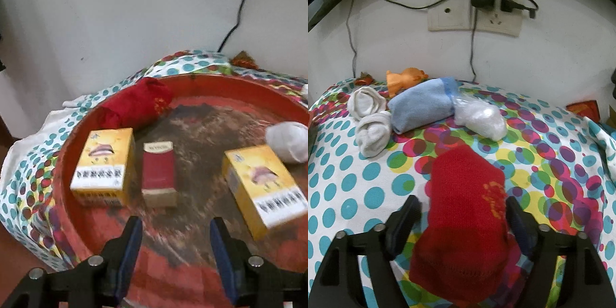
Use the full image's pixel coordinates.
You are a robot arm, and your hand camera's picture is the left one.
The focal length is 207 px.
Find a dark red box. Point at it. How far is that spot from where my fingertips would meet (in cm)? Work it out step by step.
Where the fingertips would meet: at (174, 220), depth ~ 13.1 cm
Dark red box: at (159, 170), depth ~ 18.4 cm
Ahead = object depth - fingertip depth = 18.4 - 13.1 = 5.3 cm
Right of the fingertips ~ -1.4 cm
Down from the fingertips ~ -3.1 cm
Distance = sqrt(ahead**2 + right**2 + down**2) = sqrt(5.3**2 + (-1.4)**2 + (-3.1)**2) = 6.3 cm
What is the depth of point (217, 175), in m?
0.216
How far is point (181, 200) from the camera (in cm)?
19.6
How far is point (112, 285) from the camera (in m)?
0.066
